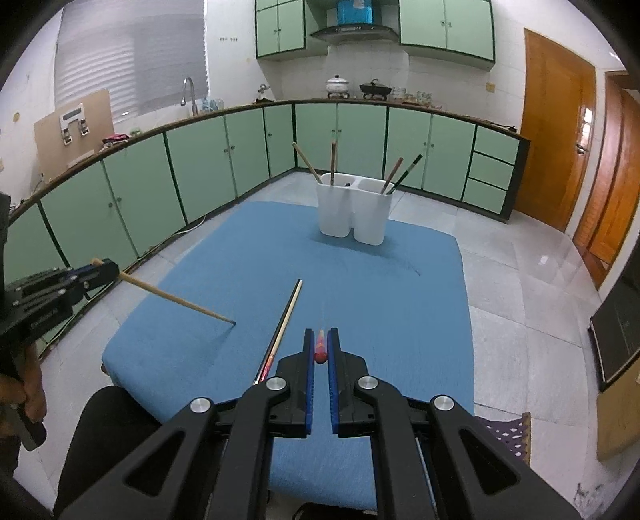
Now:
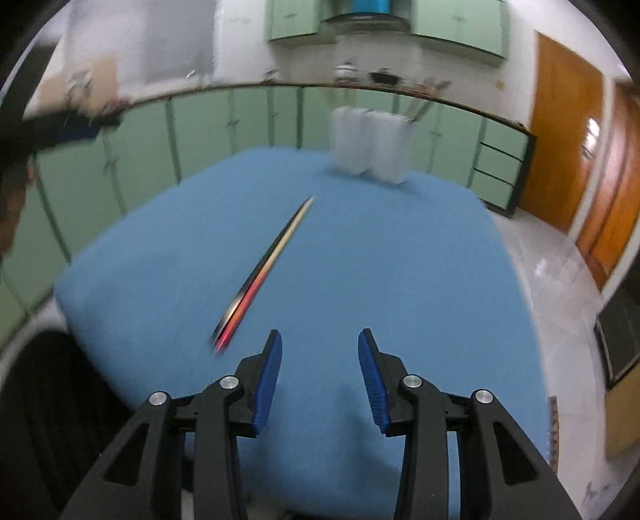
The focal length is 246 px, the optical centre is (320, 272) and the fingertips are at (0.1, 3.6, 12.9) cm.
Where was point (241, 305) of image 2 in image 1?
[265, 369]
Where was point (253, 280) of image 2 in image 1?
[271, 350]
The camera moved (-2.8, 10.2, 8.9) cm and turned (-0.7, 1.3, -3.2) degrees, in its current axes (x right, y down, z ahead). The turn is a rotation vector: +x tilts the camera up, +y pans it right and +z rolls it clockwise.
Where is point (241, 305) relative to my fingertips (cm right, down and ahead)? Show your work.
Same point in image 1: (265, 369)
Lens distortion: too large to triangulate
Depth by eye ≈ 18.7 cm
Right of the camera ≈ -6.2 cm
Down from the camera ≈ 2.6 cm
Offset = (right, down, depth) - fingertips = (-6.2, 2.6, 18.7) - (0.1, 3.6, 12.9) = (-6.3, -1.0, 5.8) cm
Is that point where the fingertips would close? no
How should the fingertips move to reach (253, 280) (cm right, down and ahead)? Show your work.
Same point in image 1: (271, 350)
Lens distortion: too large to triangulate
Depth by eye ≈ 20.9 cm
Right of the camera = (x - centre x) * depth / focal length = (253 - 320) * 20.9 / 246 = -5.7 cm
Down from the camera = (y - centre y) * depth / focal length = (280 - 272) * 20.9 / 246 = 0.7 cm
Offset = (right, down, depth) - fingertips = (-5.7, 0.7, 20.9) - (0.1, 3.6, 12.9) = (-5.8, -2.9, 8.0) cm
Is that point where the fingertips would close? no
